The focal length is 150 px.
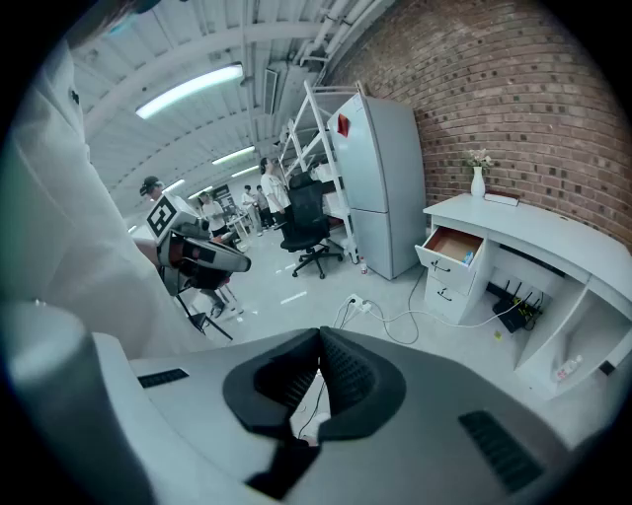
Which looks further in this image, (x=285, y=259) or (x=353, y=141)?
(x=285, y=259)

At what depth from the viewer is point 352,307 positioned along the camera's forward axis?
1296 millimetres

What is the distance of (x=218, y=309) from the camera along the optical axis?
5.659 feet

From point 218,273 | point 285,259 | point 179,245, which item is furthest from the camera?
point 285,259

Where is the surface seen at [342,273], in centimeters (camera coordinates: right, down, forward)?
(28.0, 24.7, 177.6)

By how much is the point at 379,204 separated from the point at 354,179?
360mm

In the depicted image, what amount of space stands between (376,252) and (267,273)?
5.518ft

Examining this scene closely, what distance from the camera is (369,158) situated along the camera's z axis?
3.147ft

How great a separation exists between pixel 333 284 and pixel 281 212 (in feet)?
3.93

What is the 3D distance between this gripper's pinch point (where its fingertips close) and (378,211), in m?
1.22

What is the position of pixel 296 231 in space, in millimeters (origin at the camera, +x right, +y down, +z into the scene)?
(-303, -300, 2025)

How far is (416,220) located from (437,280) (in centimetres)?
64.1

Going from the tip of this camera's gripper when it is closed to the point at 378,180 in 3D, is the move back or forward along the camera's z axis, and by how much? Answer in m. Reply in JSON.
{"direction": "forward", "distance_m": 0.890}

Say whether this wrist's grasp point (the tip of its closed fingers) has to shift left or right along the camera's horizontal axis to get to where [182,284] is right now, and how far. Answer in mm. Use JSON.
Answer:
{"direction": "left", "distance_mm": 248}

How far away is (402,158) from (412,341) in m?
1.38

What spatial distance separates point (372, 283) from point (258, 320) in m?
1.28

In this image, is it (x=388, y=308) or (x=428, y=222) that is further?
(x=428, y=222)

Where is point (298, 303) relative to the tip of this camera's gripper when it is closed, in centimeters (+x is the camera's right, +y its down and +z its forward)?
(-20.8, 48.2, 143.8)

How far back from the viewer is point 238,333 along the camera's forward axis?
1364 mm

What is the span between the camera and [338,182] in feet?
4.77

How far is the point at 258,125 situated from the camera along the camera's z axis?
309.2 cm

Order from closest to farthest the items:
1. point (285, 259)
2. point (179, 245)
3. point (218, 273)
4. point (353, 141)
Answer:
point (179, 245) < point (218, 273) < point (353, 141) < point (285, 259)

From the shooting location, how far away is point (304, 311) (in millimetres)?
1429

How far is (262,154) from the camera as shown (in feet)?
16.04

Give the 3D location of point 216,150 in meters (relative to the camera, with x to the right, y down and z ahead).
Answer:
(-3.012, -3.040, 3.402)

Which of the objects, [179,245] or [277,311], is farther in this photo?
[277,311]

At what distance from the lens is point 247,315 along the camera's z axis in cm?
158.6
